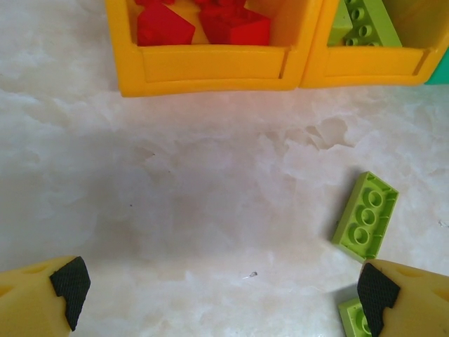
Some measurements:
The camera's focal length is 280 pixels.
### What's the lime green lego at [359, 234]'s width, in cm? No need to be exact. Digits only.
3

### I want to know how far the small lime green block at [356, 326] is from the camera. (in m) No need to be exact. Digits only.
0.19

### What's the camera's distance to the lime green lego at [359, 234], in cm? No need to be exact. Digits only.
21

